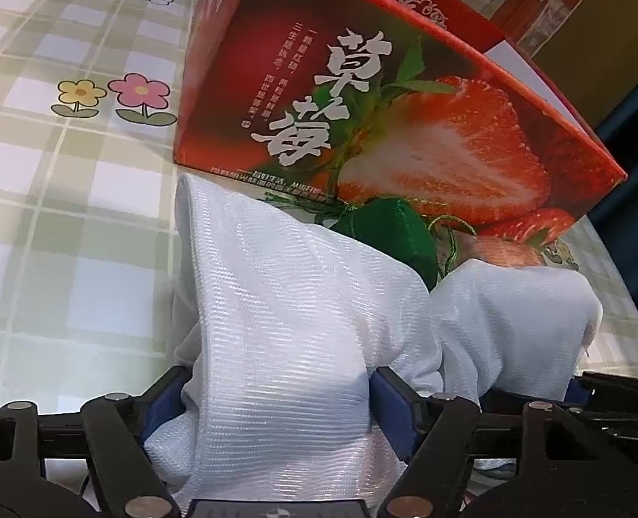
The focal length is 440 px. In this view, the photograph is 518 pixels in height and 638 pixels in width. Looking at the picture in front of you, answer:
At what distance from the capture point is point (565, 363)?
0.492ft

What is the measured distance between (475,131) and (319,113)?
0.289 feet

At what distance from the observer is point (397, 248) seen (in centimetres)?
20.2

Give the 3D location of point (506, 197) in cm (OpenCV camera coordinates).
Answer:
(12.5, -4.1, 27.1)

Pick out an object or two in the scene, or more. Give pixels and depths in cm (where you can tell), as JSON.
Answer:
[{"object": "white mesh cloth", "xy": [288, 322]}, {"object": "red strawberry box", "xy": [383, 108], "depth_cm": 20.7}]

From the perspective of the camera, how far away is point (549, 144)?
236 mm

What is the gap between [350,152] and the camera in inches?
8.97

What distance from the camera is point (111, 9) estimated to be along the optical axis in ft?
0.936

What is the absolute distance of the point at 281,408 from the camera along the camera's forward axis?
0.109 meters

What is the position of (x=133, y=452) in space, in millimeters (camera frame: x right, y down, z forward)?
(-33, 36, 70)

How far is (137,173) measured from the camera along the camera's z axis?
0.202 m

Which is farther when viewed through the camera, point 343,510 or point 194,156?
point 194,156

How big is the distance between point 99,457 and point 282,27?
16.8cm

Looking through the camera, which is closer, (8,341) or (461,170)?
(8,341)

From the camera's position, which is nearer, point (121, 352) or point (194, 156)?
point (121, 352)

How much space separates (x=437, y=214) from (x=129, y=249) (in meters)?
0.182

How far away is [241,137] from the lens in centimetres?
21.0

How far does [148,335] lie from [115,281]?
27 mm
